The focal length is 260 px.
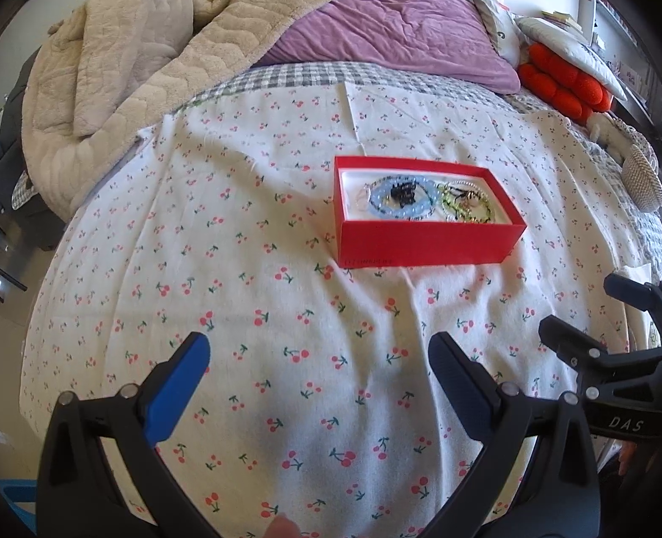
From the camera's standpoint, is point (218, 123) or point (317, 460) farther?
point (218, 123)

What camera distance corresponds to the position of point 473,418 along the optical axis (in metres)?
0.070

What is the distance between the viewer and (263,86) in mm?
370

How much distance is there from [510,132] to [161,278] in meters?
0.606

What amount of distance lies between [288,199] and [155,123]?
36.4cm

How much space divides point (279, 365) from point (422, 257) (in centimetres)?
14.8

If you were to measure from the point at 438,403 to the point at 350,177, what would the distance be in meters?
0.210

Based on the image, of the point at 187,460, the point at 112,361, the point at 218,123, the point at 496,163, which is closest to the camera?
the point at 187,460

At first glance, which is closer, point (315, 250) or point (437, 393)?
point (437, 393)

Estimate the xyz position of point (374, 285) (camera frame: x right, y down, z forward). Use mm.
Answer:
(37, 14, 221)

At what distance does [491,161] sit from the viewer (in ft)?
1.023

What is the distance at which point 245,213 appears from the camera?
25.3 cm

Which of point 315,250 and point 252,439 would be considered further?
point 315,250

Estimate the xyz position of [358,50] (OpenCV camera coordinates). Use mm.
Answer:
(76, -525, 461)

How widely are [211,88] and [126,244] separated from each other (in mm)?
361

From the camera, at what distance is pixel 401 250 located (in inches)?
8.30

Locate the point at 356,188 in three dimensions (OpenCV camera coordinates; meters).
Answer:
(0.024, -0.073, 0.228)

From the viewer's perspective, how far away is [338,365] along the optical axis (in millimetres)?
184

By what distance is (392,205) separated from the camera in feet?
0.720

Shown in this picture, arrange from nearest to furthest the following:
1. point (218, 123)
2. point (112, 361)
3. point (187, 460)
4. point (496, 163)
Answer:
1. point (187, 460)
2. point (112, 361)
3. point (496, 163)
4. point (218, 123)

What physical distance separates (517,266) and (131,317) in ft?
1.286

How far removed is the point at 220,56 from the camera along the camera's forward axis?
399 millimetres

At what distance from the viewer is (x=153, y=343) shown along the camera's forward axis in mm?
183
